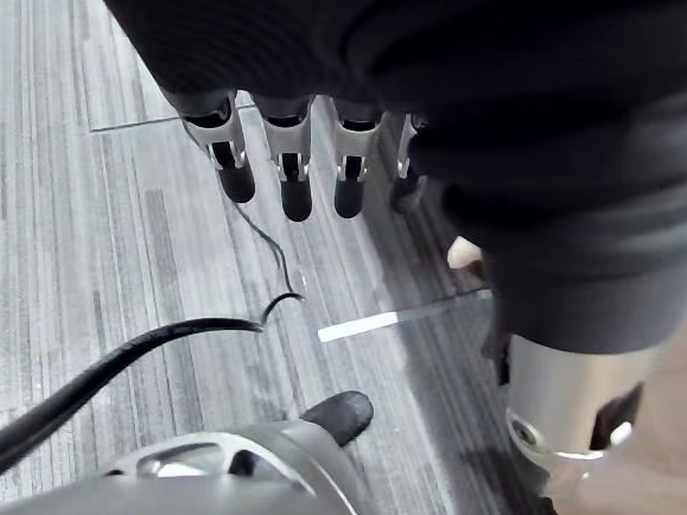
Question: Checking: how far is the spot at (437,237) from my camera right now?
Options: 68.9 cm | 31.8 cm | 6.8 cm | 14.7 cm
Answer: 68.9 cm

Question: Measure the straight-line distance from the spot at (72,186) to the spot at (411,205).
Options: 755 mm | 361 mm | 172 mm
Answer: 755 mm

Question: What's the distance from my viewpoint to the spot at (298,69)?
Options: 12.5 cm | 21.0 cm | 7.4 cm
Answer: 7.4 cm

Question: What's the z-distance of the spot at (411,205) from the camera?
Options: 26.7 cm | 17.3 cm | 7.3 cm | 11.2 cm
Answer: 17.3 cm

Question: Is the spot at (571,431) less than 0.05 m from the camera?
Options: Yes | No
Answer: No

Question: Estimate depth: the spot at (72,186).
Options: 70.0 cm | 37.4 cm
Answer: 70.0 cm

